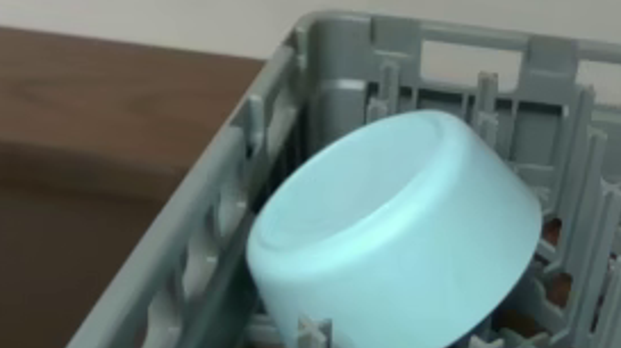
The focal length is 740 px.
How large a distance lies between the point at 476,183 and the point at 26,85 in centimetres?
41.5

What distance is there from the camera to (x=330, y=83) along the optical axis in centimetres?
45.8

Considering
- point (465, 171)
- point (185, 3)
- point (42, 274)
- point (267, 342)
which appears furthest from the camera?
point (185, 3)

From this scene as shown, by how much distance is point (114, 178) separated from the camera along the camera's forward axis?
1.509 feet

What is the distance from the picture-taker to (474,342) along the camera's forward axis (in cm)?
21.5

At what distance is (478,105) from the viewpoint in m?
0.442

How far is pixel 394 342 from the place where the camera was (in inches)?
9.61

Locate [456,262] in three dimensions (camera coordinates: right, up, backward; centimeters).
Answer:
(4.9, -3.0, -24.1)

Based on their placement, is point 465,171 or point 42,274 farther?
point 42,274

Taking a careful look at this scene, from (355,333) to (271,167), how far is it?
0.133 metres

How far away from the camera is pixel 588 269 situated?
0.316 metres

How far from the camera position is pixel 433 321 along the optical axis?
0.791ft

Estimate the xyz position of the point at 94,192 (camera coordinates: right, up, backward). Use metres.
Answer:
(-0.119, -0.011, -0.451)

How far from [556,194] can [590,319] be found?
0.112 metres

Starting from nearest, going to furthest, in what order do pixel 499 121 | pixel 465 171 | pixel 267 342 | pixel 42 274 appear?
pixel 465 171 → pixel 267 342 → pixel 42 274 → pixel 499 121

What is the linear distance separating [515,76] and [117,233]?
0.246 metres

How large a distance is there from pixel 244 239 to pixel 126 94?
277 millimetres

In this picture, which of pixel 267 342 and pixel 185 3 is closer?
pixel 267 342

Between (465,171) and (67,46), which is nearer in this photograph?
(465,171)

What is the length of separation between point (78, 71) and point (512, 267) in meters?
0.434

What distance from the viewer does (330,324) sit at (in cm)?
24.2

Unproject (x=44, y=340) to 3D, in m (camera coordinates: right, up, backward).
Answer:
(-0.112, -0.072, -0.345)

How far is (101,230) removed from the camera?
16.42 inches
